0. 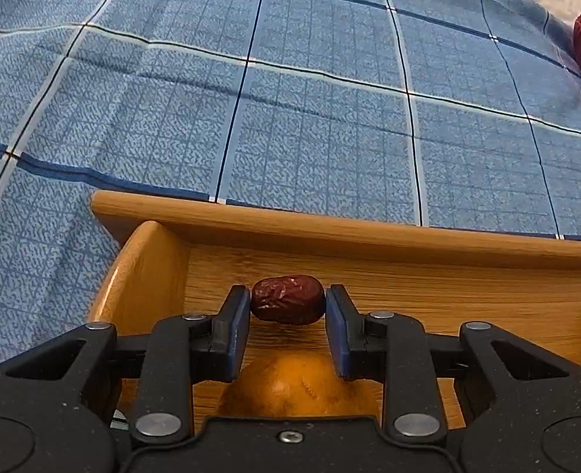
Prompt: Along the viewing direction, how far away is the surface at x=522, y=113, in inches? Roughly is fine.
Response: approximately 12 inches

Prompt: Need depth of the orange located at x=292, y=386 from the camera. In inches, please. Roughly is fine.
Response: approximately 5 inches

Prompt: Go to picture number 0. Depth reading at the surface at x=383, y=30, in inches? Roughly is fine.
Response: approximately 12 inches

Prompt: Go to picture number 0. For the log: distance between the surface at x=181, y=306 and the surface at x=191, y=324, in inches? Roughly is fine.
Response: approximately 3 inches

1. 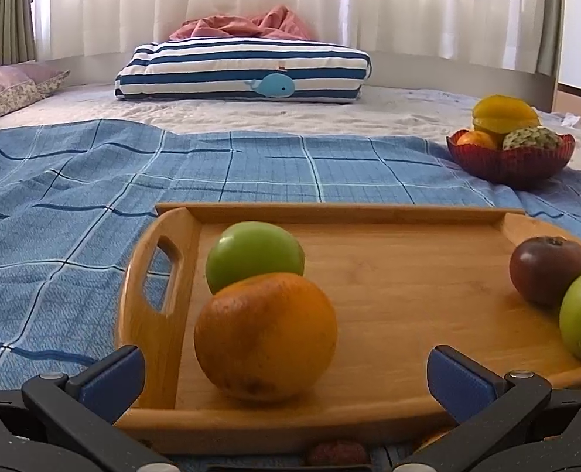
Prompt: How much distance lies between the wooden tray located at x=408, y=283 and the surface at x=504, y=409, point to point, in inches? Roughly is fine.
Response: approximately 9 inches

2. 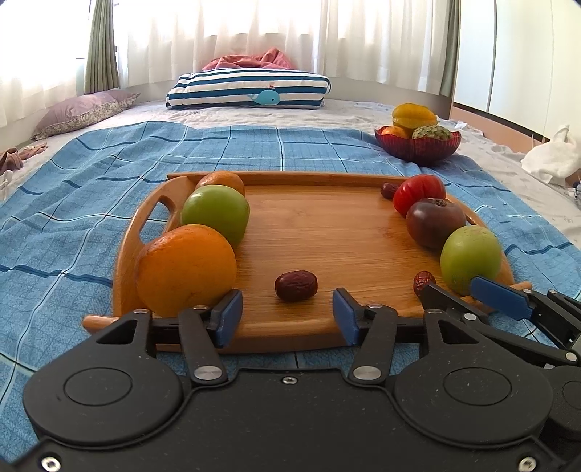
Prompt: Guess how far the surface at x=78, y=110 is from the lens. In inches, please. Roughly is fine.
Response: approximately 34 inches

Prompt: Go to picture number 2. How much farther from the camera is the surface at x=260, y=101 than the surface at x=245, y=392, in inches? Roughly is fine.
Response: approximately 38 inches

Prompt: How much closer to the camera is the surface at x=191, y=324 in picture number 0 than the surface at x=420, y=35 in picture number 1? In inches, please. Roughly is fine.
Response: 59 inches

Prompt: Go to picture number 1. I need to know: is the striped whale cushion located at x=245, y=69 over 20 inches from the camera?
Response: yes

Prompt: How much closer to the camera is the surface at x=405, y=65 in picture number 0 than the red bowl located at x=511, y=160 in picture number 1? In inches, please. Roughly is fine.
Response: 11 inches

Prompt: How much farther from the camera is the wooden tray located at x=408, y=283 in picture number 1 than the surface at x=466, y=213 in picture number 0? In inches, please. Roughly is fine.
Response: 3 inches

